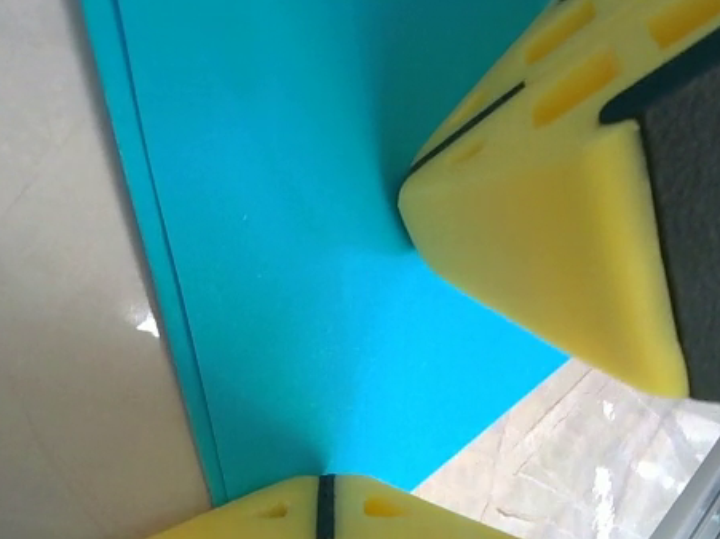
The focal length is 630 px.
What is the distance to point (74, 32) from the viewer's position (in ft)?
0.186

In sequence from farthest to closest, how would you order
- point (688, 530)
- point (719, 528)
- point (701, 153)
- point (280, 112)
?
point (719, 528)
point (688, 530)
point (280, 112)
point (701, 153)

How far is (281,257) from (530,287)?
3.1 centimetres

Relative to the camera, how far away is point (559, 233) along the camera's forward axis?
6.6 cm

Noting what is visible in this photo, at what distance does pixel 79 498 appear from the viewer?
0.219ft

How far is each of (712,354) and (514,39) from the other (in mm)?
60

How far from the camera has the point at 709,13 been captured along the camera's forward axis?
0.065m

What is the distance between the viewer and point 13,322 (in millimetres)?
58

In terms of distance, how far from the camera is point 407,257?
0.096 m

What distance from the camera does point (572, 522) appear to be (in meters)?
0.166

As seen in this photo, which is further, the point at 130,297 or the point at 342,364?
the point at 342,364

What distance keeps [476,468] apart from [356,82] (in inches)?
3.18

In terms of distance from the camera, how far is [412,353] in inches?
4.00

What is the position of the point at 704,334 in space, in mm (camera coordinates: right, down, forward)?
(35, 7, 65)

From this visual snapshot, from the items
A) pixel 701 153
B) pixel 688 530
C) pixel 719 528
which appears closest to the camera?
pixel 701 153

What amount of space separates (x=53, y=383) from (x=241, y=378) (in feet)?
0.076

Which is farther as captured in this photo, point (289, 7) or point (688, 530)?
point (688, 530)

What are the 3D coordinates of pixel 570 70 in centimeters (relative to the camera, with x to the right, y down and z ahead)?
(2.4, -2.2, 7.2)

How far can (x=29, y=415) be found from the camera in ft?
0.200

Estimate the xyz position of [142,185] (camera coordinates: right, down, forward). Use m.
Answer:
(-0.023, -0.009, 0.064)

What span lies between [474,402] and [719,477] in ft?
0.676

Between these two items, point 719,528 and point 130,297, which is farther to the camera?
point 719,528
